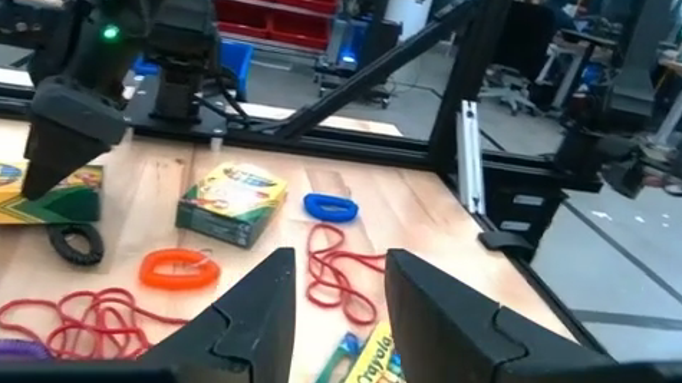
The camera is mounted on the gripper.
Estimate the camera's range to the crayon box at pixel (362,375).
It's about 27.6 centimeters away.
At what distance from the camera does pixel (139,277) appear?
Close to 33.6 centimeters.
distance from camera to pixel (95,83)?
Roughly 32.6 centimeters from the viewpoint.
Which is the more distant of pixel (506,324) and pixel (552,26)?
Pixel (552,26) is further away.
